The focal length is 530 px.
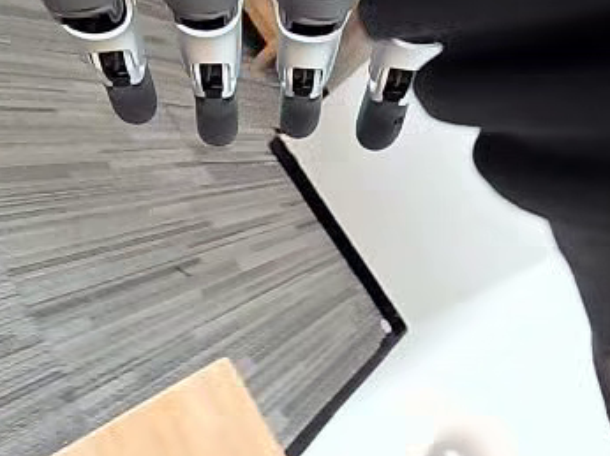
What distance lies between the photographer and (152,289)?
88.2 cm

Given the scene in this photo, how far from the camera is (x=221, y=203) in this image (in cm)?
109.0

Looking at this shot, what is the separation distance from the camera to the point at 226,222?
107.6 cm

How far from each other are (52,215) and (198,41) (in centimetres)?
76.7

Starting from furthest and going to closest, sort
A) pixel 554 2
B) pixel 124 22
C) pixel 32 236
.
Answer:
pixel 32 236 → pixel 124 22 → pixel 554 2

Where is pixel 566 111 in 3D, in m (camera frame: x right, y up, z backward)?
(0.026, 0.011, -0.052)

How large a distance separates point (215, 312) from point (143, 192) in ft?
0.825

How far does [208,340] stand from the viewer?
0.910m

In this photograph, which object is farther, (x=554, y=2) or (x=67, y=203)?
(x=67, y=203)

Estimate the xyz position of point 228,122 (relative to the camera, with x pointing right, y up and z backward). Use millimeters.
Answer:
(-27, 38, -186)

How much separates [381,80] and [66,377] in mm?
705

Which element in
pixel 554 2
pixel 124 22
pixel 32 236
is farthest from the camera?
pixel 32 236

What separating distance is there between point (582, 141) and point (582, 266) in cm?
1.6

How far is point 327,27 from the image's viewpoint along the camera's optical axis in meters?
0.138

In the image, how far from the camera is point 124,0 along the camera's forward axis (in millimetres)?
111

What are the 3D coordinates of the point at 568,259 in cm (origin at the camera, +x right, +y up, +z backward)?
(3.2, -0.4, -6.4)

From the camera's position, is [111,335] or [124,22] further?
[111,335]

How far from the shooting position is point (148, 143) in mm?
1035

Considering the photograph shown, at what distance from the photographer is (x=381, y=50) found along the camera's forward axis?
0.461 feet

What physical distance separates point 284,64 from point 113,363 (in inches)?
28.20

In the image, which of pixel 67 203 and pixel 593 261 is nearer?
pixel 593 261

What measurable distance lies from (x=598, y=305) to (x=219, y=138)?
0.154 meters

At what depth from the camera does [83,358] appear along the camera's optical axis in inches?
29.72
